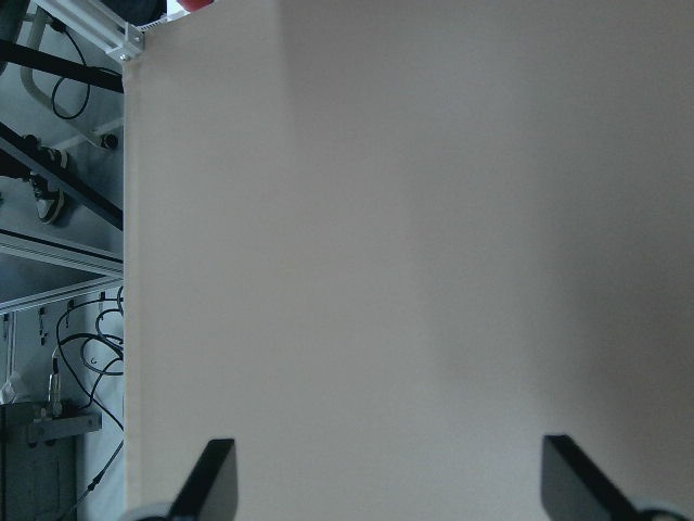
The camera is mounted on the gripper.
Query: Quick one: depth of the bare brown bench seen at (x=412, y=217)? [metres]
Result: ~0.415 metres.
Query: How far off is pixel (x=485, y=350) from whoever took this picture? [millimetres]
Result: ~374 millimetres.
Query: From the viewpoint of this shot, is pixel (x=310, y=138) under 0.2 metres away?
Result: No.
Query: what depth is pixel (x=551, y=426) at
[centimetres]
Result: ~34.5 centimetres.
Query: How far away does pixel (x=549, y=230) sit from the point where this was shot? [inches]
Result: ~14.8 inches.
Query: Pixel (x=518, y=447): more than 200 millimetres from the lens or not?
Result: Yes.
